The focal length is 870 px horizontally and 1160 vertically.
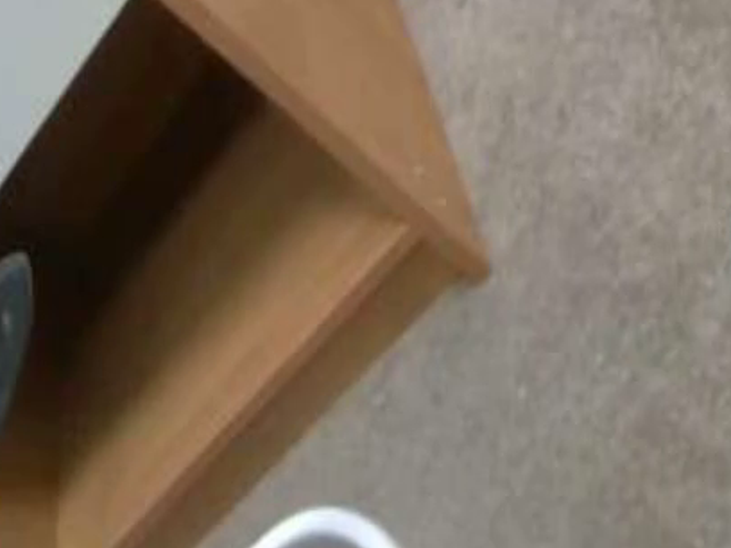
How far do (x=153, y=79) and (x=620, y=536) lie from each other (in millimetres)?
513

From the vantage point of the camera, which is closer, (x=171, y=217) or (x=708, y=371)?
(x=708, y=371)

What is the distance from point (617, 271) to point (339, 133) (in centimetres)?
17.8

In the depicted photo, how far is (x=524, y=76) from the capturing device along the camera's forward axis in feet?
2.068

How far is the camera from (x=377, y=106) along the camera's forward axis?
1.839 ft

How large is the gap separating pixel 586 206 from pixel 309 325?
189 millimetres

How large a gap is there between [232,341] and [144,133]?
0.251 m

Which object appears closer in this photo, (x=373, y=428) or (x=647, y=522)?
(x=647, y=522)

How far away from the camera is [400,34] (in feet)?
2.329

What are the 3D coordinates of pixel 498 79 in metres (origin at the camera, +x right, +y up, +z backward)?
(0.097, 0.108, -0.645)

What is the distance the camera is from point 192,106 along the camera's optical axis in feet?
2.589

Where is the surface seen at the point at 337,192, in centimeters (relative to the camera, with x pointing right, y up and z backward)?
(-2.0, 4.4, -61.6)

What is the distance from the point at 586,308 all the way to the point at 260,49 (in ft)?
0.752

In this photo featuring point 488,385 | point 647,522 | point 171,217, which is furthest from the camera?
point 171,217

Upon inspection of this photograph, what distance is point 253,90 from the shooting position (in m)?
0.731

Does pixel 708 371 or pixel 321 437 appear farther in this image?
pixel 321 437

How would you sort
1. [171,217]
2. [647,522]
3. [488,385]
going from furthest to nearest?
[171,217] → [488,385] → [647,522]

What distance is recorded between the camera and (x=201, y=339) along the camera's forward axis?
671 mm

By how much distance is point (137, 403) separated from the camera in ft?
2.292

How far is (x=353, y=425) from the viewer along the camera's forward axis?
2.075 feet

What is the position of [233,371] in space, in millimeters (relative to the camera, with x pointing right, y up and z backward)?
(-95, -51, -632)

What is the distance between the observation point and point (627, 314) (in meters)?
0.519

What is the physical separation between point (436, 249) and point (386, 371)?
80 mm
